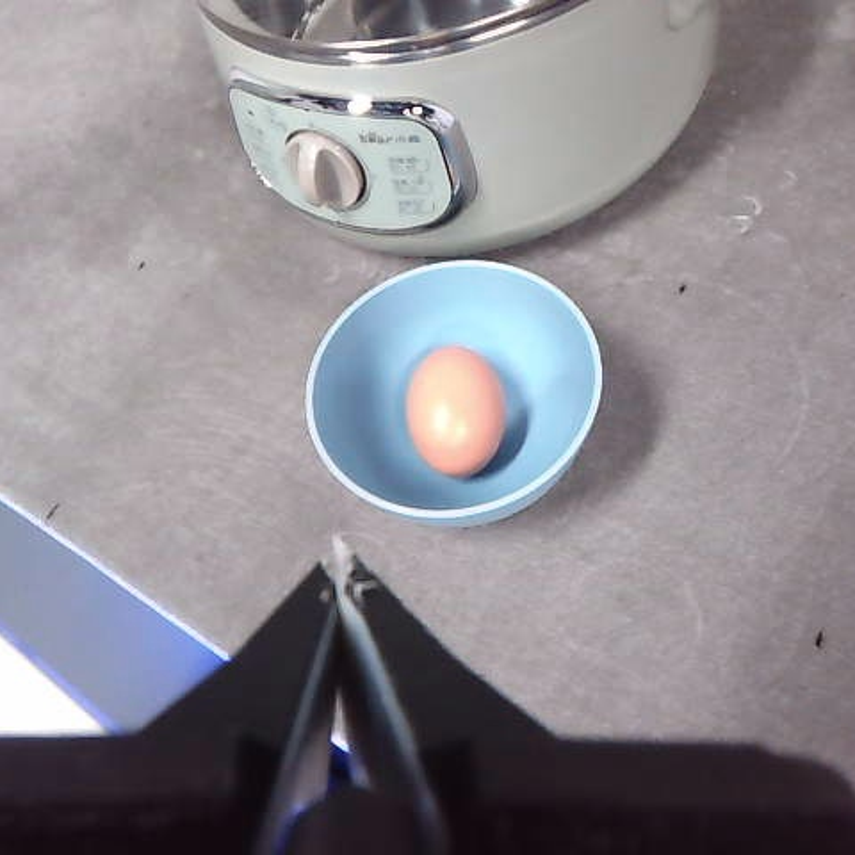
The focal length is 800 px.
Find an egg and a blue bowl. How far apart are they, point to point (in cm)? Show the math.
Egg: pixel (456, 399), depth ≈ 34.1 cm
Blue bowl: pixel (496, 310), depth ≈ 36.0 cm
Offset across the image ≈ 4.5 cm
Depth offset = 36.0 - 34.1 = 1.9 cm
Distance = √(offset across the image² + depth offset²) = √(4.5² + 1.9²) = 4.9 cm
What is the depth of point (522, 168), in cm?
34.9
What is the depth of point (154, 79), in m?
0.565
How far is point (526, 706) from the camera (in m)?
0.314
